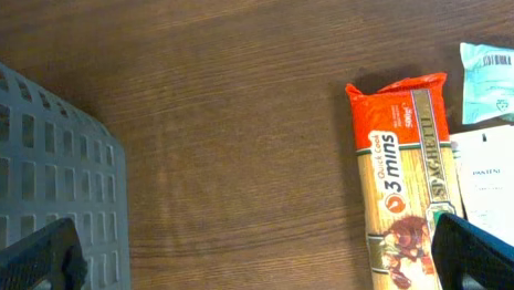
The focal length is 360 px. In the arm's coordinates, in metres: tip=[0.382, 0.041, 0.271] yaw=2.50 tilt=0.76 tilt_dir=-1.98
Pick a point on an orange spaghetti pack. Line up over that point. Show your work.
Orange spaghetti pack: at (406, 159)
Where the gripper would land: (318, 219)
Gap right in the picture ≈ 0.082 m
Gap up in the picture ≈ 0.052 m
Picture right, in the arm's axes = (cos(yaw), sin(yaw)) = (cos(2.50), sin(2.50)) = (-0.801, 0.598)
Picture up, in the arm's axes = (-sin(yaw), cos(yaw)) = (-0.598, -0.801)
Move = gap right × picture right + gap up × picture up = 0.082 × (-0.801, 0.598) + 0.052 × (-0.598, -0.801) = (-0.097, 0.007) m
Goal = tip + move = (0.382, 0.041) + (-0.097, 0.007) = (0.285, 0.048) m
Distance to move = √((-0.097)² + 0.007²) = 0.097 m
Already lined up (within 0.02 m)? 0.097 ≥ 0.02, so no
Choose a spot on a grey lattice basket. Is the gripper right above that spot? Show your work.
Grey lattice basket: at (16, 162)
Where the gripper would land: (318, 219)
Gap right in the picture ≈ -0.182 m
Gap up in the picture ≈ 0.036 m
Picture right, in the arm's axes = (cos(yaw), sin(yaw)) = (cos(2.50), sin(2.50)) = (-0.801, 0.598)
Picture up, in the arm's axes = (-sin(yaw), cos(yaw)) = (-0.598, -0.801)
Move = gap right × picture right + gap up × picture up = -0.182 × (-0.801, 0.598) + 0.036 × (-0.598, -0.801) = (0.124, -0.138) m
Goal = tip + move = (0.382, 0.041) + (0.124, -0.138) = (0.506, -0.097) m
Distance to move = √(0.124² + (-0.138)²) = 0.186 m
Lined up (within 0.02 m)? 0.186 ≥ 0.02, so no
